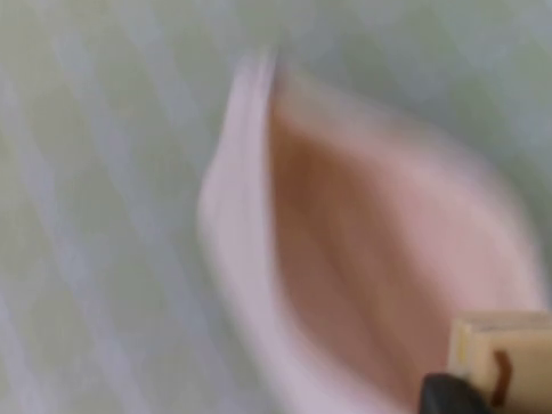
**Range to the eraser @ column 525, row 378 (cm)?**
10.8 cm from the camera.

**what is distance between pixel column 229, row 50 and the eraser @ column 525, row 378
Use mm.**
Just about 311 mm.

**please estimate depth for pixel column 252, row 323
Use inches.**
13.3 in, roughly.

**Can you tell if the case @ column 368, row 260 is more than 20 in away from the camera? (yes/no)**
no

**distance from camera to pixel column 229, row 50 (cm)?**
Around 39.0 cm.

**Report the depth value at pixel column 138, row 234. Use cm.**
About 35.1 cm from the camera.

